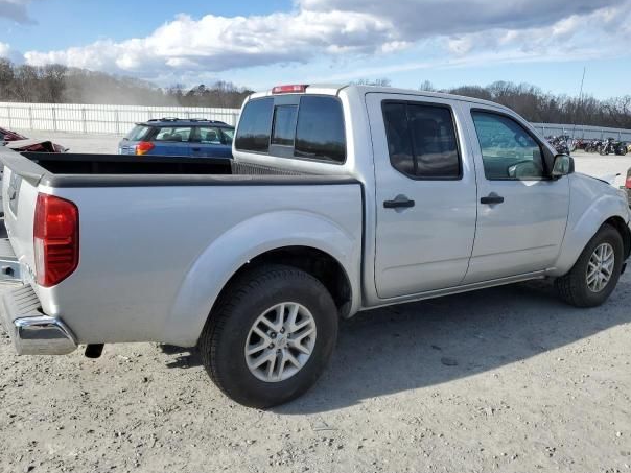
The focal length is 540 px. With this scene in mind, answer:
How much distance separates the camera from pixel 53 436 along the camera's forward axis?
9.56 feet

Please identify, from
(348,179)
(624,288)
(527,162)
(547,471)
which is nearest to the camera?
(547,471)

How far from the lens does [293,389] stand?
334cm

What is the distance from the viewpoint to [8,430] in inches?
116

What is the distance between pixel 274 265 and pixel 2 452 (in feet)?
5.58

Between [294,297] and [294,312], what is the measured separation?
111mm

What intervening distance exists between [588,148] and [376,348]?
43377mm

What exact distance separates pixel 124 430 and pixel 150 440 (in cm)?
18

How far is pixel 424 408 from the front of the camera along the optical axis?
3364 millimetres

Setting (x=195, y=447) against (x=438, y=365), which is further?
(x=438, y=365)

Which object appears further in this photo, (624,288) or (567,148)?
(567,148)

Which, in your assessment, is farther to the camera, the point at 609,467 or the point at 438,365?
the point at 438,365

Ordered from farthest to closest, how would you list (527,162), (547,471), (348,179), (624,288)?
(624,288)
(527,162)
(348,179)
(547,471)

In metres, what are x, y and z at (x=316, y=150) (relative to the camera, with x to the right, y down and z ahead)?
(0.00, -0.61, 3.91)

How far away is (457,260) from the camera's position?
4046 mm

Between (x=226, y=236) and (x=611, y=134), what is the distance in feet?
196

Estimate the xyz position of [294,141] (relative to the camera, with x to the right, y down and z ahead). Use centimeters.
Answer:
(-16, -73, 417)

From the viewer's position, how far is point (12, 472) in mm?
2612

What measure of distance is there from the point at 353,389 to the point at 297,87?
2.26 metres

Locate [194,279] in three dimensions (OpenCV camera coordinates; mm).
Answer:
(-640, 227, 2890)

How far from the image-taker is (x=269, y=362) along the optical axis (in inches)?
128

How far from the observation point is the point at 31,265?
9.19 feet

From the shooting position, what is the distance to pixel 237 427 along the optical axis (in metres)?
3.09
